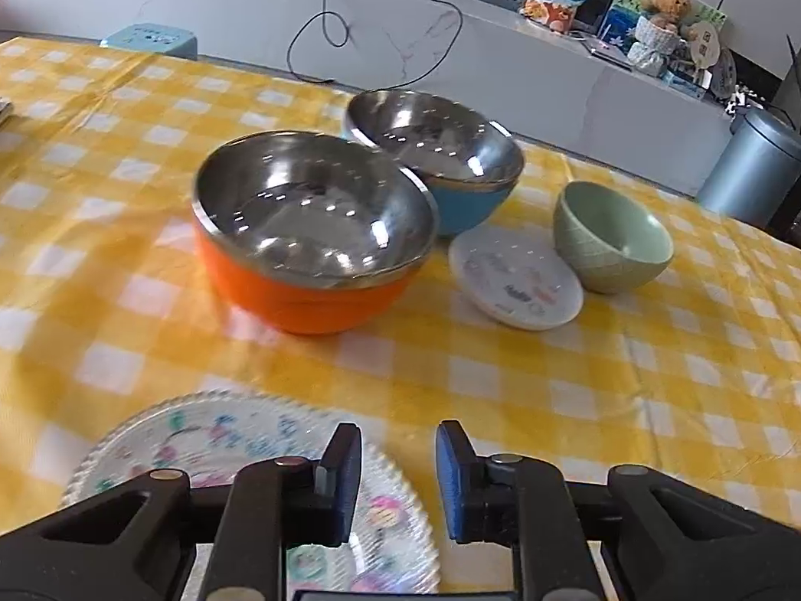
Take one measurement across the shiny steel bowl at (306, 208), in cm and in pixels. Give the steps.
True size: about 13.0 cm
Opposite edges: (193, 191), (436, 231)
Apparent size = sqrt((436 - 193)^2 + (231 - 191)^2) = 246 px
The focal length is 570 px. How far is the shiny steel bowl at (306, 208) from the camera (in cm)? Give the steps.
Distance from the camera = focal length * true size / apparent size = 570 * 13.0 / 246 = 30.1 cm
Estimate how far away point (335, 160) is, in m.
0.342
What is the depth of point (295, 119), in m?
0.506
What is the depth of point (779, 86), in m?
1.679
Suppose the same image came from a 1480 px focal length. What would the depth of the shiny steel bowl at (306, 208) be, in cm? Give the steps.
Distance from the camera = focal length * true size / apparent size = 1480 * 13.0 / 246 = 78.2 cm
